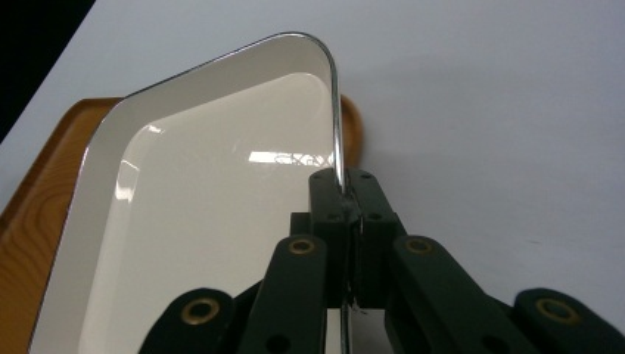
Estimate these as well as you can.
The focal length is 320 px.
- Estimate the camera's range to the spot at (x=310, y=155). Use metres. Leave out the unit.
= 0.120
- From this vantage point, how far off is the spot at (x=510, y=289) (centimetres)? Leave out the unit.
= 12.0
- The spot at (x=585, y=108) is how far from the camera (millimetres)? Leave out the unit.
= 133
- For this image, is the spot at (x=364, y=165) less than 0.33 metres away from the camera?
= Yes.
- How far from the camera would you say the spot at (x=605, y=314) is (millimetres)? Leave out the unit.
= 106
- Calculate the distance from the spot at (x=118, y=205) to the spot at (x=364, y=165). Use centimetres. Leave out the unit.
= 13.3
